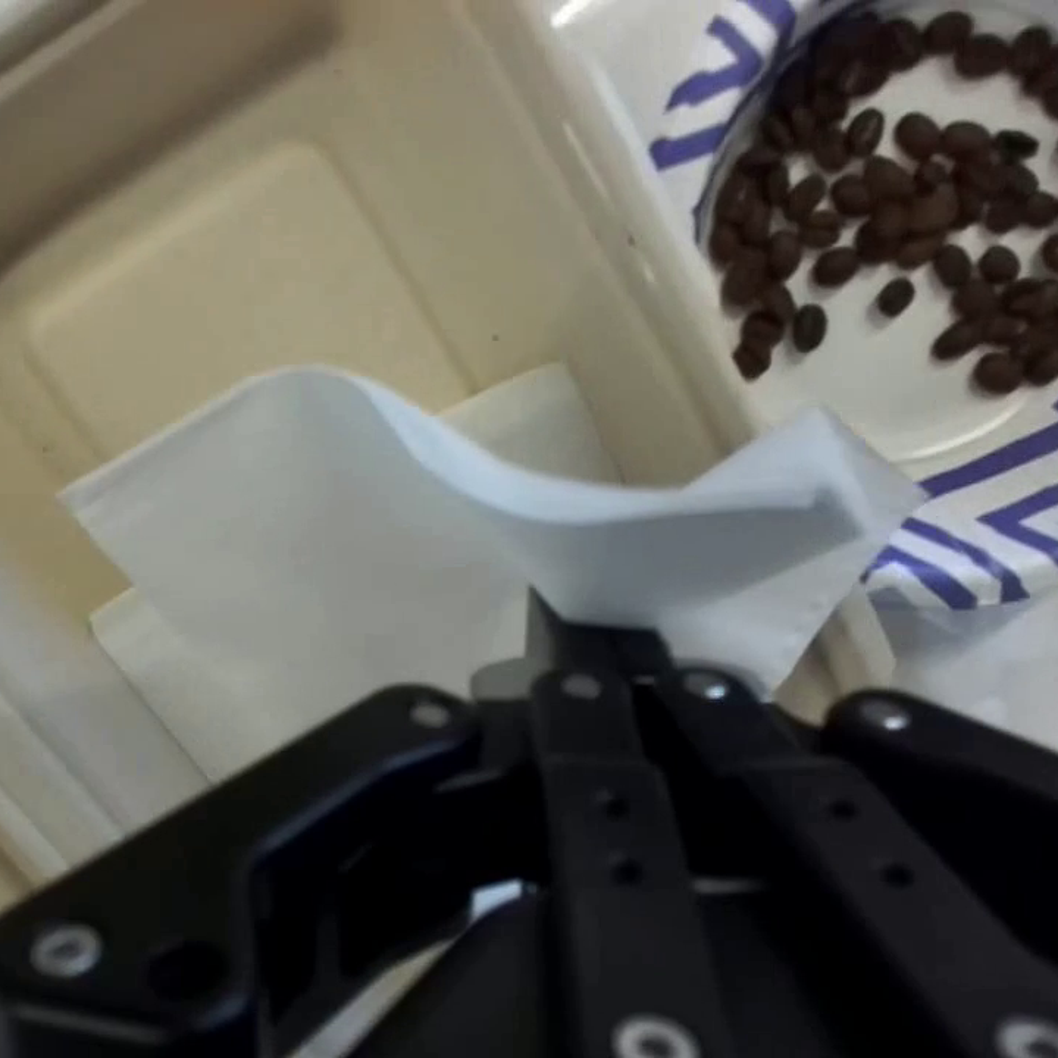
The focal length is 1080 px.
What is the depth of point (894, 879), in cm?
8.8
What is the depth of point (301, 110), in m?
0.22
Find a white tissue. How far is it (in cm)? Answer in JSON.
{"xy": [329, 541], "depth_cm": 18.4}
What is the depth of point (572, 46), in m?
0.17
